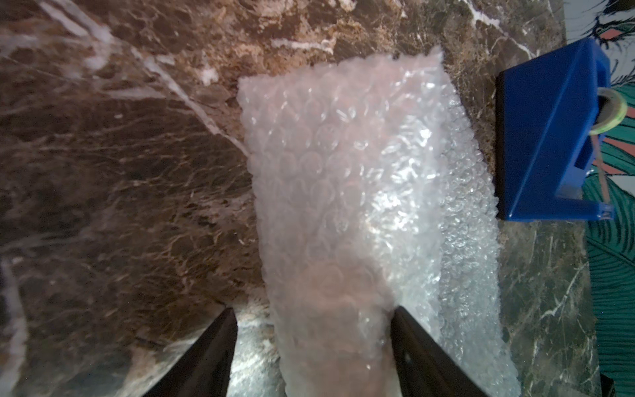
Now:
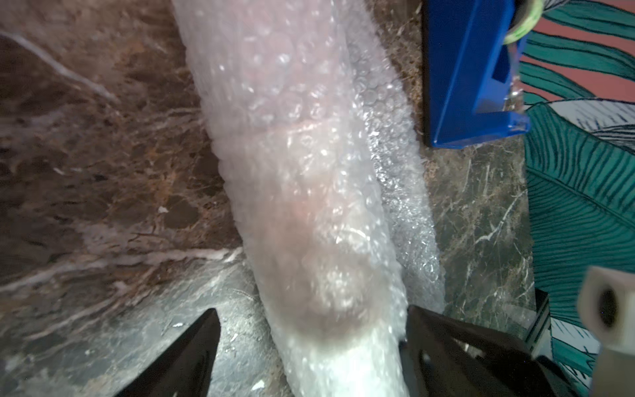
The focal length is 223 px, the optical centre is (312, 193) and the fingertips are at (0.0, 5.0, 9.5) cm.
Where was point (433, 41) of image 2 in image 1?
[509, 124]
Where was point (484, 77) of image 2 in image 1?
[567, 166]
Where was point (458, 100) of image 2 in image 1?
[536, 182]
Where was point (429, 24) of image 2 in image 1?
[505, 108]
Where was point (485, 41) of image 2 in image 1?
[569, 134]
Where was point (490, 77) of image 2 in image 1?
[573, 166]
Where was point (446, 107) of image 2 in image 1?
[524, 187]
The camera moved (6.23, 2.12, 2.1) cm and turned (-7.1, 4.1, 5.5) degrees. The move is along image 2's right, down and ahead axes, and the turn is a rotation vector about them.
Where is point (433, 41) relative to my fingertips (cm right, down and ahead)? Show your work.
Same point in image 1: (509, 124)
Lens distortion: small
Corrected for the turn = (509, 124) rotated by (7.1, -4.1, -5.5) degrees = (483, 79)
Shift in x = 483 - 433 = 50 px
Pixels from centre = 483 - 312 = 171 px
Depth = (focal length * move right - pixels from centre * move ahead) / shift = (223 * 6.23 - 171 * 2.1) / 50 = (1389.29 - 359.1) / 50 = 1030.19 / 50 = 20.6 cm
Right of the camera ~ 11.3 cm
Down from the camera ~ -13.2 cm
From the fingertips = (right, down, depth) - fingertips = (11.3, -13.2, 20.6) - (0.0, 5.0, 9.5) = (11.3, -18.2, 11.1) cm
Between the fingers? no
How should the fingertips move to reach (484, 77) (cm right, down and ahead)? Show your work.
Same point in image 1: (567, 166)
Lens distortion: small
Corrected for the turn = (567, 166) rotated by (7.1, -4.1, -5.5) degrees = (535, 118)
Shift in x = 535 - 484 = 51 px
Pixels from centre = 535 - 312 = 223 px
Depth = (focal length * move right - pixels from centre * move ahead) / shift = (223 * 6.23 - 223 * 2.1) / 51 = (1389.29 - 468.3) / 51 = 920.99 / 51 = 18.1 cm
Right of the camera ~ 14.1 cm
Down from the camera ~ -8.8 cm
From the fingertips = (right, down, depth) - fingertips = (14.1, -8.8, 18.1) - (0.0, 5.0, 9.5) = (14.1, -13.8, 8.6) cm
Between the fingers? no
